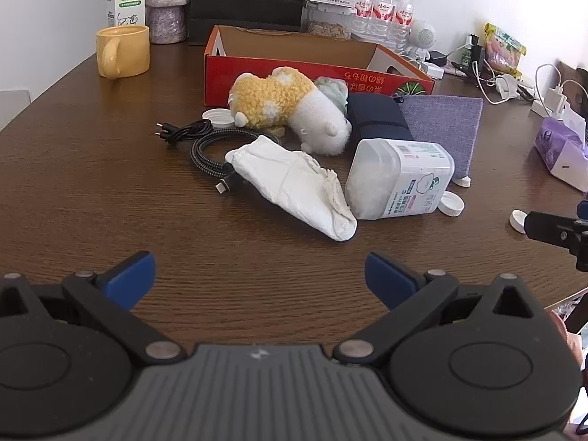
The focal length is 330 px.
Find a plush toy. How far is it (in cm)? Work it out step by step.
Location: (283, 99)
Edges: (233, 85), (350, 129)
Size in the image = sqrt((350 - 233)**2 + (129 - 85)**2) = 125 px
True size ~ 13.5 cm
Depth = focal length * true size / size in the image = 330 * 13.5 / 125 = 35.6 cm
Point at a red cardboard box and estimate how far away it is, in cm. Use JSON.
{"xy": [266, 49], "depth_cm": 60.8}
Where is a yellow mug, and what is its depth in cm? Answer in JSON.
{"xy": [121, 47], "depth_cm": 47.7}
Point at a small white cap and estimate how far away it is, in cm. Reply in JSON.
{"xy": [450, 205], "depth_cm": 28.7}
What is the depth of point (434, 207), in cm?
27.3
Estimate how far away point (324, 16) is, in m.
0.704
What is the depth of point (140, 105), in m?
0.425
